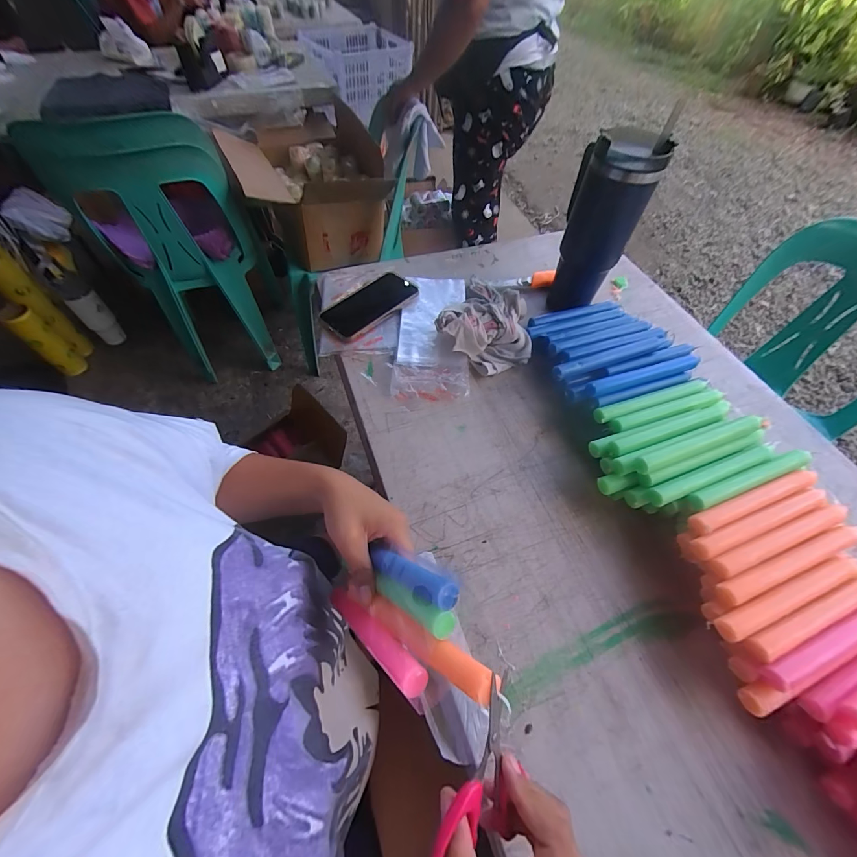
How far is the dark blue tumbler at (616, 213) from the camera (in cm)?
52.4
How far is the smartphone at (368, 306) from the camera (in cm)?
58.9
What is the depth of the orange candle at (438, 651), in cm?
27.1
